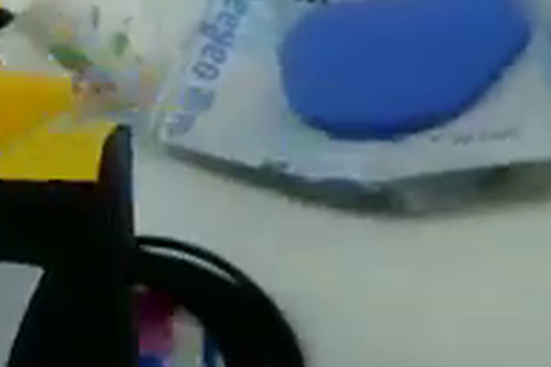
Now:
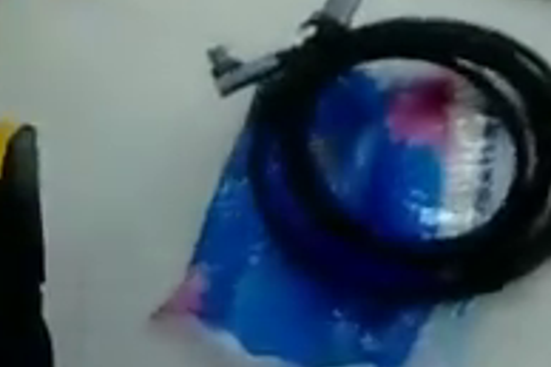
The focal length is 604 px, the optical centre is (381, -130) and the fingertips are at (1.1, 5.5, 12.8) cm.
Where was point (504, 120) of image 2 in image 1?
[213, 338]
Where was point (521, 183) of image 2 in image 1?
out of view
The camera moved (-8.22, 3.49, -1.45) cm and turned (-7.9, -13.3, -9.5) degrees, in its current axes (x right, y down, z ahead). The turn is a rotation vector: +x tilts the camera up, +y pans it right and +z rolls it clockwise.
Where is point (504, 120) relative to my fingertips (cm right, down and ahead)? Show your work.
Match in image 1: (213, 338)
Lens distortion: too large to triangulate
Estimated depth ≈ 18.9 cm
Right of the camera ≈ 4.2 cm
Down from the camera ≈ 8.5 cm
Offset = (right, down, depth) − fingertips = (4.2, 8.5, 18.9) − (1.1, 5.5, 12.8) = (3.1, 3.0, 6.1) cm
Would the fingertips close on that exact spot? no
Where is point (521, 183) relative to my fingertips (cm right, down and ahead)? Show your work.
Match in image 1: out of view, so can't triangulate
Estimated depth ≈ 16.5 cm
Right of the camera ≈ 4.3 cm
Down from the camera ≈ 9.7 cm
Offset = (right, down, depth) − fingertips = (4.3, 9.7, 16.5) − (1.1, 5.5, 12.8) = (3.2, 4.2, 3.7) cm
Would the fingertips close on that exact spot? no
